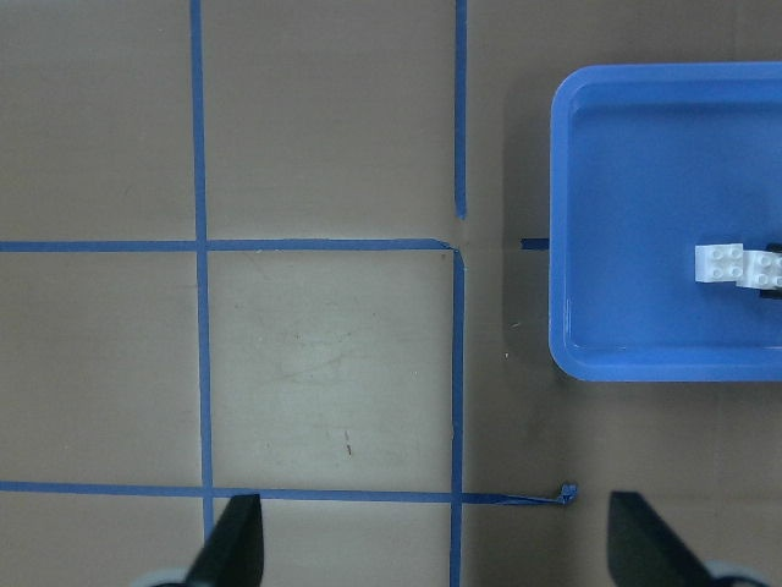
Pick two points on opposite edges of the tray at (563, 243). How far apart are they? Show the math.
Real span: about 26.6 cm
Edge pixels: (665, 64), (665, 380)
Apparent span = 380 - 64 = 316 px
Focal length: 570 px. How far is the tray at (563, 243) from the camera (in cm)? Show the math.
Distance from the camera = focal length * real span / apparent span = 570 * 26.6 / 316 = 48.0 cm
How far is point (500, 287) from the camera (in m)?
0.523
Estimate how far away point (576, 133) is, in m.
0.506
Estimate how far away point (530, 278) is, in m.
0.521
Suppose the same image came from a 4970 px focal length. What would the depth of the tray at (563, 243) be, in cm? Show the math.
Distance from the camera = focal length * real span / apparent span = 4970 * 26.6 / 316 = 418.4 cm
